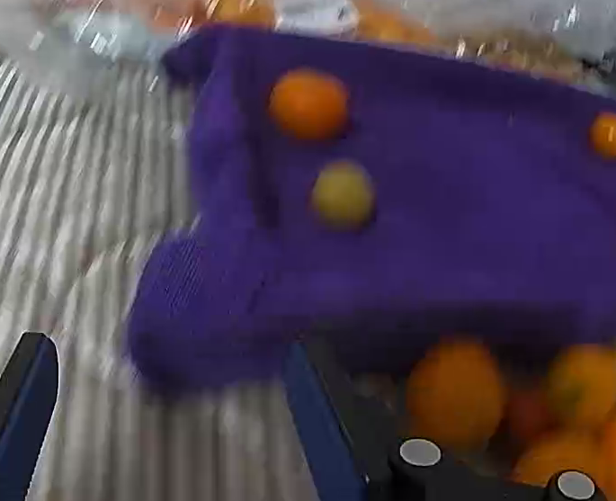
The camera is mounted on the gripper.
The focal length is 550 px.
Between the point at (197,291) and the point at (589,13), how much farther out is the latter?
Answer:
about 24 centimeters
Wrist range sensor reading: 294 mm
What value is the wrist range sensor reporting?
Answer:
The wrist range sensor reads 294 mm.
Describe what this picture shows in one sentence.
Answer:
A robot gripper is over a striped, ridged surface with a purple cloth that has round fruits on it, more orange fruits at the lower right, and clear plastic packaging at the top.
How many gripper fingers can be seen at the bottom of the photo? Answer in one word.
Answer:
Two
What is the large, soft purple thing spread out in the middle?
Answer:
A purple cloth
